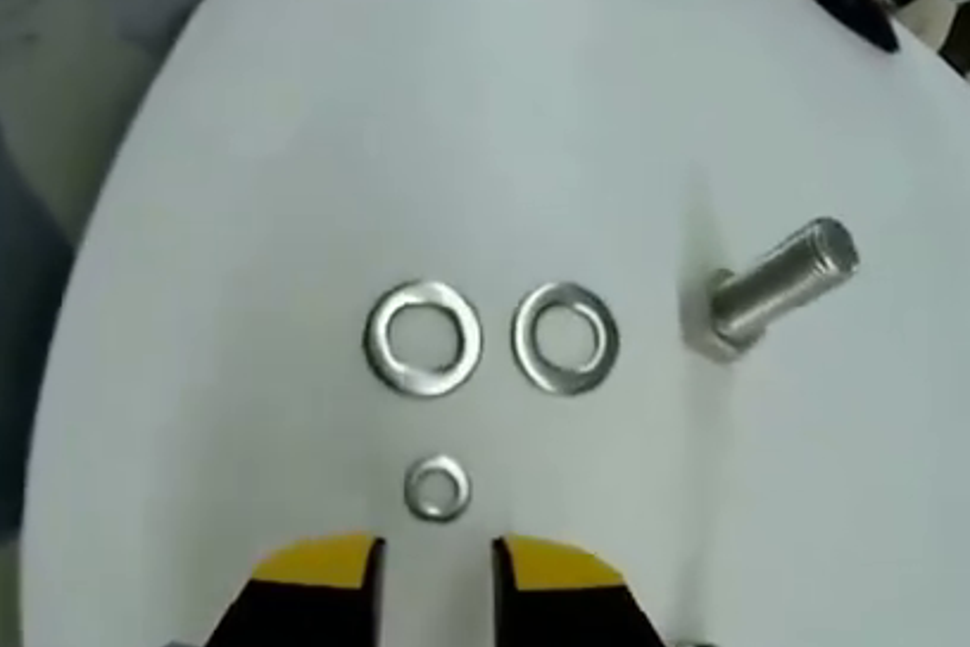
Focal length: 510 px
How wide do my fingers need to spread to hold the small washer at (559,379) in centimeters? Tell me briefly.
Probably around 3.5 centimetres.
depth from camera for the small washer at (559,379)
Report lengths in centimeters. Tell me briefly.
14.8 centimetres from the camera.
